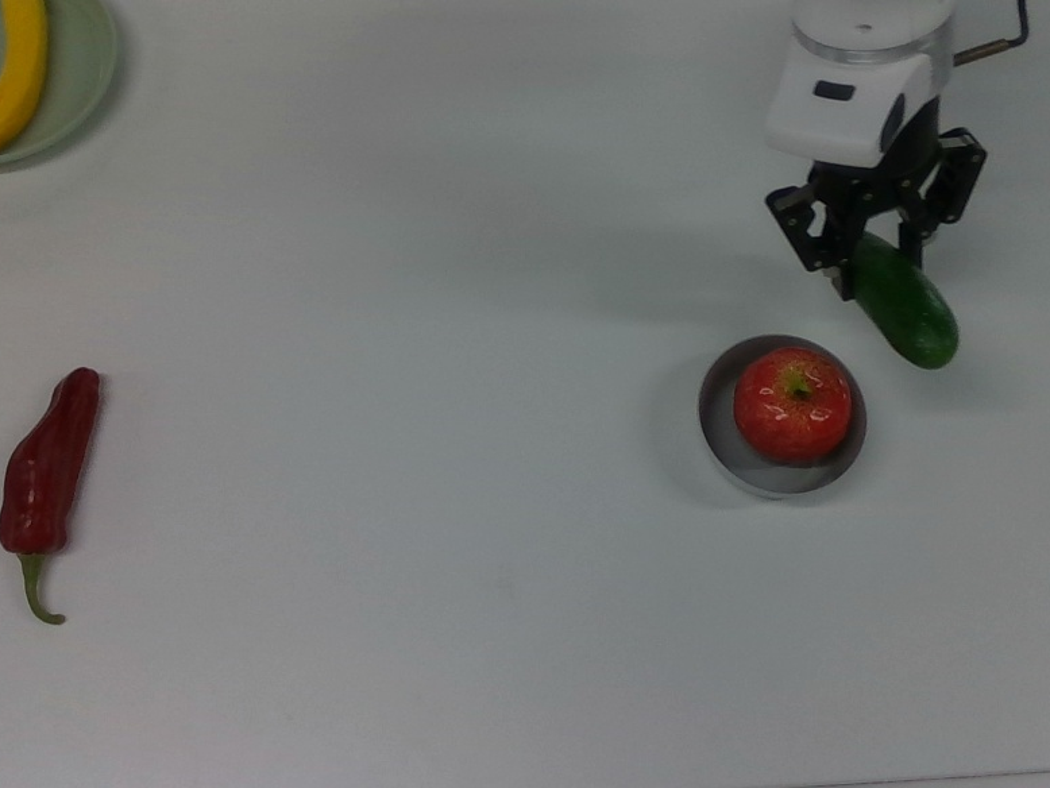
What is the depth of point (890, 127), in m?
0.64
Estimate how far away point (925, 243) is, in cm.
80.8
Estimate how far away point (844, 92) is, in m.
0.64
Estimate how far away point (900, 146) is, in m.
0.69
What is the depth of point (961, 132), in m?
0.77
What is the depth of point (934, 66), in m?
0.65
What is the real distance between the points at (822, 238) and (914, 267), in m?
0.07
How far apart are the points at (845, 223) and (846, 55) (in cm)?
15.1
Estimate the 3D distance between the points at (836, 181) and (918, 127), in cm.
6.6
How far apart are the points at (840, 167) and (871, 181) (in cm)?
2.0
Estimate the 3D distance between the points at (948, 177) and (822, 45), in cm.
17.5
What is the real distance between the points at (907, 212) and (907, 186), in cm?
2.5
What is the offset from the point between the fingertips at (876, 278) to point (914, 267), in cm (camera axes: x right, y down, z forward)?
2.2, -0.7, -1.5
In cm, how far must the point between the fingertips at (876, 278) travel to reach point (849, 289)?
2.9
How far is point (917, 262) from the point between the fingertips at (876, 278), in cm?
3.1
